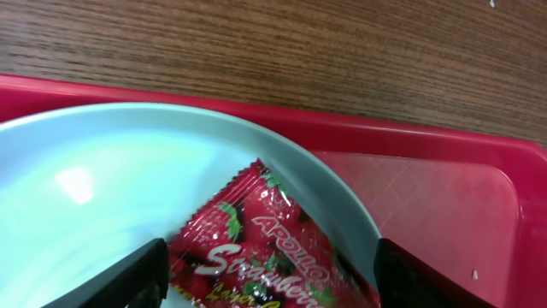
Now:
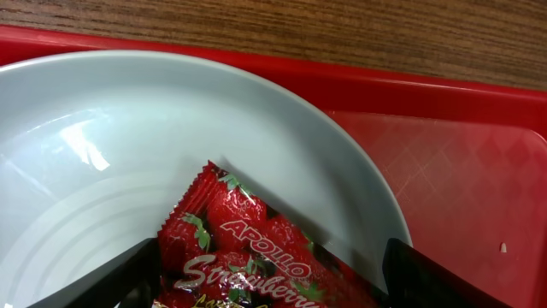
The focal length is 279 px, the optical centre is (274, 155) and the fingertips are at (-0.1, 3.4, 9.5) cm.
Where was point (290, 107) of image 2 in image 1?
[285, 150]
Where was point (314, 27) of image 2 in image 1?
[306, 76]
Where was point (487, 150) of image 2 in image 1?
[459, 184]
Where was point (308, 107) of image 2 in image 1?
[299, 150]
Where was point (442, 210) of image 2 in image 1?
[421, 241]
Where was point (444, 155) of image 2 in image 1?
[422, 190]
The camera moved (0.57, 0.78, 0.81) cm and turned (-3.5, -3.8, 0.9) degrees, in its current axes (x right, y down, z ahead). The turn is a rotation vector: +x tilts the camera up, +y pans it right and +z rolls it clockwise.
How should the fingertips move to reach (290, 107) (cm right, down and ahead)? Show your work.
In image 1: (285, 150)
Lens distortion: small
Without the rotation = (285, 150) rotated by (3.5, 3.8, -0.9) degrees = (303, 133)
Disparity in y = 133 - 107 = 26 px
Pixels from centre = 133 - 155 = -22 px
Depth = (focal length × move down - pixels from centre × move ahead) / disparity = (279 × 0.78 - (-22) × 0.81) / 26 = (217.62 - (-17.82)) / 26 = 235.44 / 26 = 9.1 cm
Right of the camera = (x - centre x) × depth / focal length = (290 - 274) × 9.1 / 279 = 0.5 cm
Down from the camera = (y - centre y) × depth / focal length = (107 - 155) × 9.1 / 279 = -1.6 cm
Offset = (right, down, depth) - fingertips = (0.5, -1.6, 9.1) - (-0.1, 3.4, 9.5) = (0.6, -5.0, -0.4) cm
Would the fingertips close on that exact spot? no
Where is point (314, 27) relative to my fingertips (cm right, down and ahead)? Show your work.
In image 1: (306, 76)
Lens distortion: small
Without the rotation = (306, 76) rotated by (3.5, 3.8, -0.9) degrees = (324, 56)
Disparity in y = 56 - 27 = 29 px
Pixels from centre = 56 - 155 = -99 px
Depth = (focal length × move down - pixels from centre × move ahead) / disparity = (279 × 0.78 - (-99) × 0.81) / 29 = (217.62 - (-80.19)) / 29 = 297.81 / 29 = 10.3 cm
Right of the camera = (x - centre x) × depth / focal length = (314 - 274) × 10.3 / 279 = 1.5 cm
Down from the camera = (y - centre y) × depth / focal length = (27 - 155) × 10.3 / 279 = -4.7 cm
Offset = (right, down, depth) - fingertips = (1.5, -4.7, 10.3) - (-0.1, 3.4, 9.5) = (1.6, -8.1, 0.8) cm
Would the fingertips close on that exact spot? no
